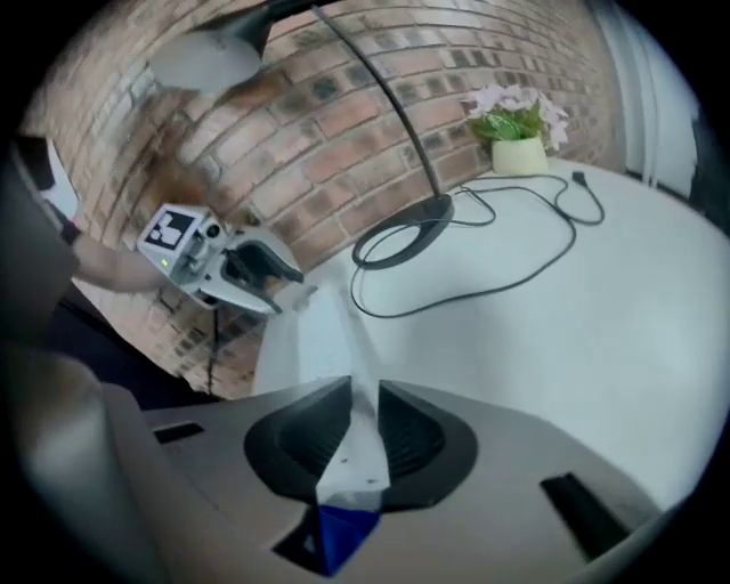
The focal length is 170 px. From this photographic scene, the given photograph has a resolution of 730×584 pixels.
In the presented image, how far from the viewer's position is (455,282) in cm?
17.1

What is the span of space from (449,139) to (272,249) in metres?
0.414

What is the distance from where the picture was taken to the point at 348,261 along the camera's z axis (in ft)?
1.036

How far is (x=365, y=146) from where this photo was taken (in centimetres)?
26.0

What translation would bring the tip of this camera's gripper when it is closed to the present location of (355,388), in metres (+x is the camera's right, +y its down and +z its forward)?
(0.000, 0.036, 0.037)

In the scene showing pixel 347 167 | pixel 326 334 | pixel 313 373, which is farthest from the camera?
pixel 347 167

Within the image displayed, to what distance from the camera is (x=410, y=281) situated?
8.11 inches

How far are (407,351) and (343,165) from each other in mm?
319

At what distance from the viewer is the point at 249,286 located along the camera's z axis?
15.8 centimetres

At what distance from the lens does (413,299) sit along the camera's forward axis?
184 mm

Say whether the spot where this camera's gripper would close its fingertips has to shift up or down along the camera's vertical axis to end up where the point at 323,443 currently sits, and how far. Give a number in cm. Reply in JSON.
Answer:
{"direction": "down", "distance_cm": 3.3}

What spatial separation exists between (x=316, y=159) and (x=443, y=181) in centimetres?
27.2

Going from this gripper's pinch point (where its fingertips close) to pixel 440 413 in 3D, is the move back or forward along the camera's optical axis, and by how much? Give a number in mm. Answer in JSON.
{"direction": "back", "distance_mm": 48}

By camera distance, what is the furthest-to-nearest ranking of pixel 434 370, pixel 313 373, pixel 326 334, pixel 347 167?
pixel 347 167
pixel 326 334
pixel 313 373
pixel 434 370

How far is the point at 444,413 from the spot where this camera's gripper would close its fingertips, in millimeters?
63

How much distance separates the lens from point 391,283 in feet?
0.716

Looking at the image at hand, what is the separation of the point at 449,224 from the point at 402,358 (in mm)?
222

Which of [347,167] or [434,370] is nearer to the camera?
[434,370]

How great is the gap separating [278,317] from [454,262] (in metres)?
0.300

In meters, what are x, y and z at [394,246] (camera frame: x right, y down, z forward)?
(0.051, -0.072, 0.277)

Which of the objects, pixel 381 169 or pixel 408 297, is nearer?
pixel 408 297

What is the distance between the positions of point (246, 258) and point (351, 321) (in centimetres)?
15.3

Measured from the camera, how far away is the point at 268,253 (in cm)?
17.9

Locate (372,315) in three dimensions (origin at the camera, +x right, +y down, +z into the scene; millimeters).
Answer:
(11, 29, 194)

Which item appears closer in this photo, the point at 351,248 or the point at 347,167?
the point at 347,167

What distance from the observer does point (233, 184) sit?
236 mm

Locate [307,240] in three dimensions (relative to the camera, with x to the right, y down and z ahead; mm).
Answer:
(-114, -103, 334)
